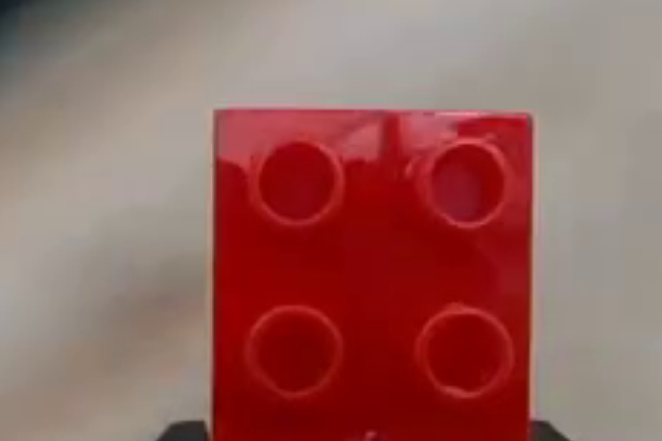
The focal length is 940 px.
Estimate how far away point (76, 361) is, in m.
0.218
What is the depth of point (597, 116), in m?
0.205
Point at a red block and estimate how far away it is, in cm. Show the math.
Pixel: (369, 364)
Endpoints: (211, 429), (528, 429)
Size in pixels = 528 − 211 = 317 px
Physical size ≈ 3.0 cm
Distance = focal length × physical size / size in pixels = 940 × 3.0 / 317 = 8.9 cm
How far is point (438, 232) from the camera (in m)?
0.088
